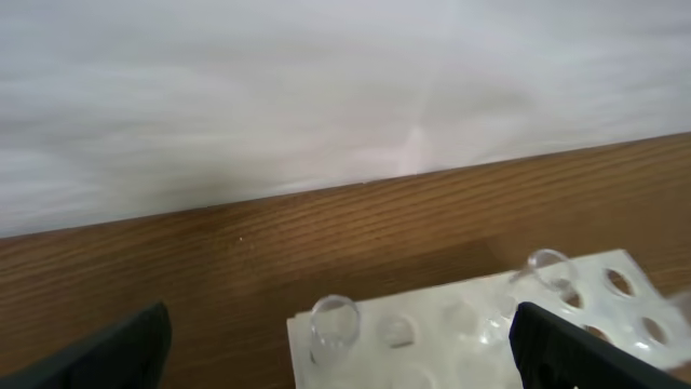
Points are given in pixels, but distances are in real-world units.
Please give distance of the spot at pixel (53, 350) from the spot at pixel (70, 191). Roughly 0.107m.
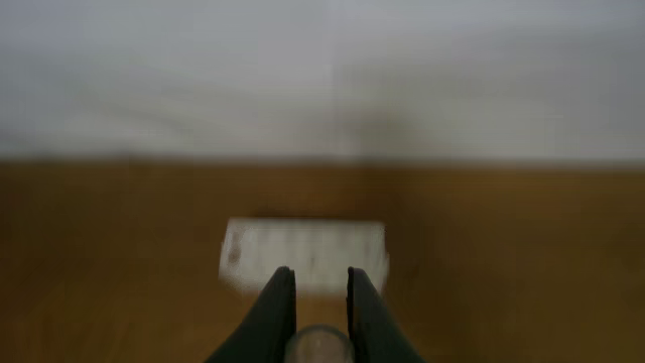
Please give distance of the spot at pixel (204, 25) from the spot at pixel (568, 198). Roughly 0.523m.
